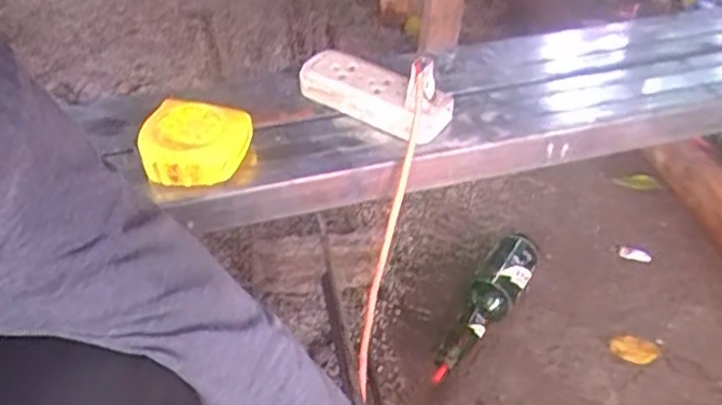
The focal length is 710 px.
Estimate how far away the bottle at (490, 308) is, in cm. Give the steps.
Edge pixels: (533, 242), (430, 379)
Physical size ≈ 22.6 cm
Size in pixels = √((533 − 430)² + (379 − 242)²) = 171 px
Distance from the camera = focal length × physical size ÷ size in pixels = 710 × 22.6 ÷ 171 = 93.8 cm
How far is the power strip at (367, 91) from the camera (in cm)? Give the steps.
Edge pixels: (299, 74), (452, 118)
Physical size ≈ 14.5 cm
Size in pixels = √((452 − 299)² + (118 − 74)²) = 159 px
Distance from the camera = focal length × physical size ÷ size in pixels = 710 × 14.5 ÷ 159 = 64.7 cm
